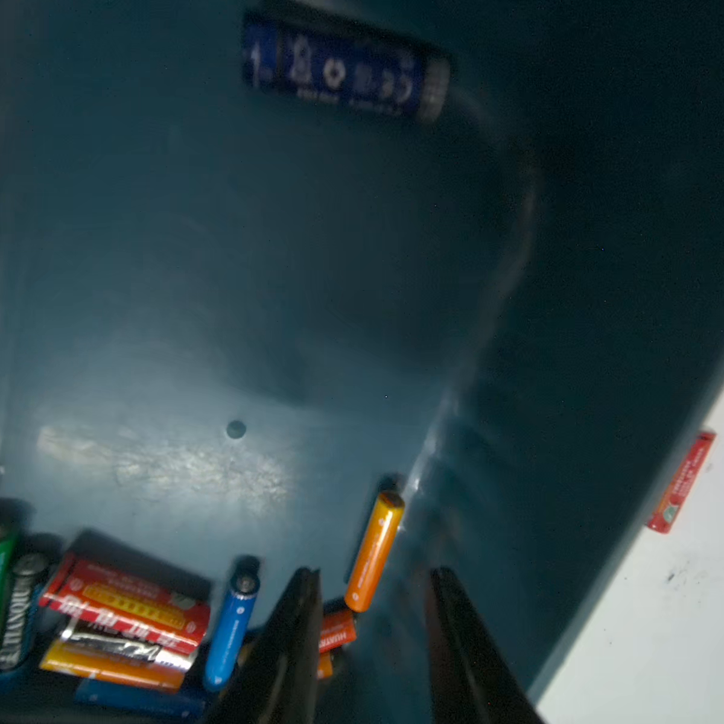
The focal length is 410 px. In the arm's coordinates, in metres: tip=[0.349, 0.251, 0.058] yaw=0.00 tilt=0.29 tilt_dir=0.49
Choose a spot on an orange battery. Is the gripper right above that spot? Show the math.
Orange battery: at (375, 545)
Going straight down, the gripper lands at: (331, 473)
Offset right in the picture ~ 0.014 m
Offset up in the picture ~ -0.025 m
Picture right, in the arm's axes = (cos(yaw), sin(yaw)) = (cos(0.00), sin(0.00)) = (1.000, 0.000)
Picture up, in the arm's axes = (-sin(yaw), cos(yaw)) = (0.000, 1.000)
Move = offset right * picture right + offset up * picture up = 0.014 * (1.000, 0.000) + (-0.025) * (0.000, 1.000) = (0.014, -0.025) m
Target = tip + move = (0.349, 0.251) + (0.014, -0.025) = (0.363, 0.226) m
Distance to move = sqrt(0.014**2 + (-0.025)**2) = 0.029 m
Lined up (within 0.02 m)? 0.029 >= 0.02, so no
